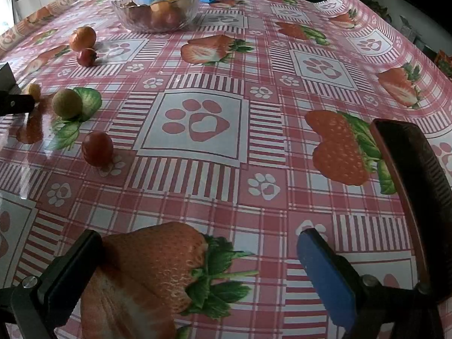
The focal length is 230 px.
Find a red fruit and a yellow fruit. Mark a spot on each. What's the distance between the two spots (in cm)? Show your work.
Red fruit: at (96, 146), depth ≈ 13.6 cm
Yellow fruit: at (67, 103), depth ≈ 16.3 cm
Offset in the image plane ≈ 5.8 cm
Depth offset = 16.3 − 13.6 = 2.7 cm
Distance = √(offset in the image plane² + depth offset²) = √(5.8² + 2.7²) = 6.4 cm
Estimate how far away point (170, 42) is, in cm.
26.1
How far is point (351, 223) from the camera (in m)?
0.117
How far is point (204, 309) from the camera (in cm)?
9.5
